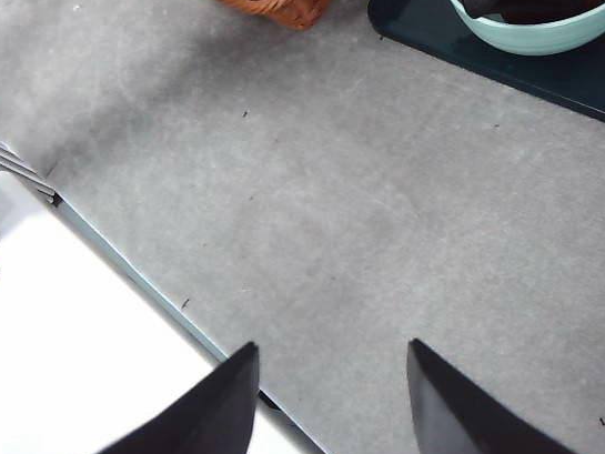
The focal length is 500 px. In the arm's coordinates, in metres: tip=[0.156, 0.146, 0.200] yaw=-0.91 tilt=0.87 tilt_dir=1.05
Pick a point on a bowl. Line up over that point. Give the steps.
Bowl: pixel (544, 33)
Going straight down, the gripper lands at: (466, 413)
Offset right in the picture ≈ 0.071 m
Offset up in the picture ≈ 0.188 m
Picture right, in the arm's axes = (cos(yaw), sin(yaw)) = (cos(-0.91), sin(-0.91)) = (0.614, -0.790)
Picture up, in the arm's axes = (-sin(yaw), cos(yaw)) = (0.790, 0.614)
Move = offset right · picture right + offset up · picture up = 0.071 · (0.614, -0.790) + 0.188 · (0.790, 0.614) = (0.192, 0.059) m
Target = tip + move = (0.156, 0.146) + (0.192, 0.059) = (0.348, 0.205) m
Distance to move = √(0.192² + 0.059²) = 0.201 m
Lined up before the move (within 0.02 m)? 0.201 ≥ 0.02, so no
